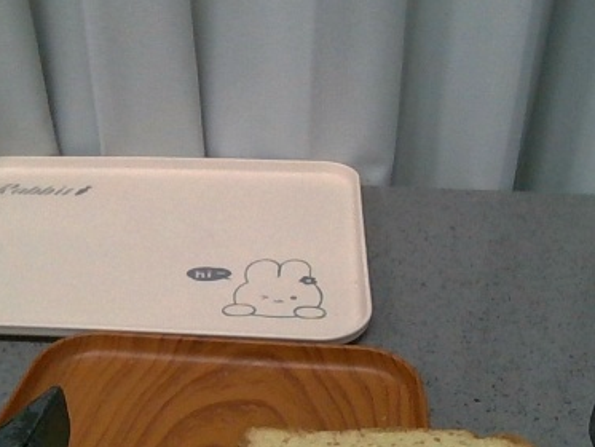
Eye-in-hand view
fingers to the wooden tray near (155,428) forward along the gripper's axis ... 17 cm
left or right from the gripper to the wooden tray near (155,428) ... left
